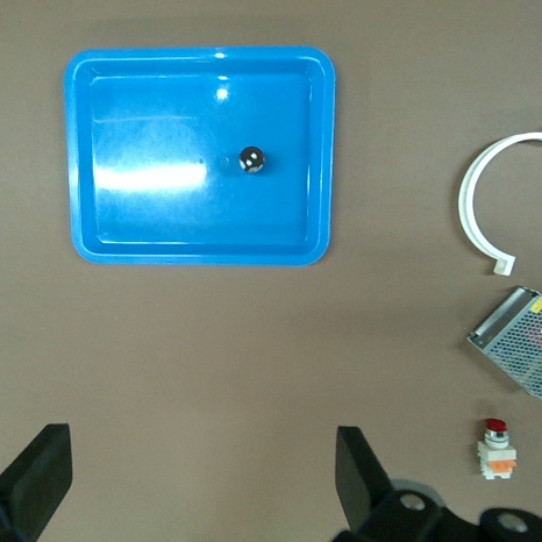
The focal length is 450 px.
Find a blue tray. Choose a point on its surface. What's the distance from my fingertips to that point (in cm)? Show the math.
Where the fingertips would meet: pixel (203, 451), depth ≈ 16.4 cm
Blue tray: pixel (162, 119), depth ≈ 58.1 cm
Forward = object depth − fingertip depth = 58.1 − 16.4 = 41.7 cm
Right of the fingertips ≈ -7.9 cm
Down from the fingertips ≈ -27.1 cm
Total distance = √(forward² + right² + down²) = √(41.7² + (-7.9)² + (-27.1)²) = 50.4 cm
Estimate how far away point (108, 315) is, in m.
0.628
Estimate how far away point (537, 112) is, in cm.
56.3
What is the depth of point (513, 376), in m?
0.586
